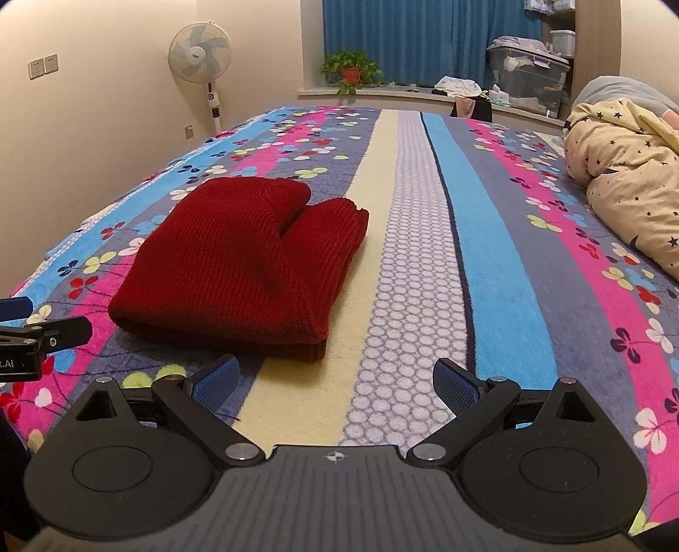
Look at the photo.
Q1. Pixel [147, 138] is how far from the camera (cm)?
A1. Approximately 154.6 cm.

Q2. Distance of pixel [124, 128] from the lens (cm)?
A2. Approximately 135.5 cm.

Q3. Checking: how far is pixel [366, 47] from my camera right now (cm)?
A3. Approximately 206.5 cm.

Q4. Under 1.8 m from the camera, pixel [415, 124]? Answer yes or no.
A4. Yes.

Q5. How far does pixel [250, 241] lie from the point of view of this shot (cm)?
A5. Approximately 30.5 cm.

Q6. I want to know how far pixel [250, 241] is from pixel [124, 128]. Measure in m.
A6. Approximately 1.744 m.

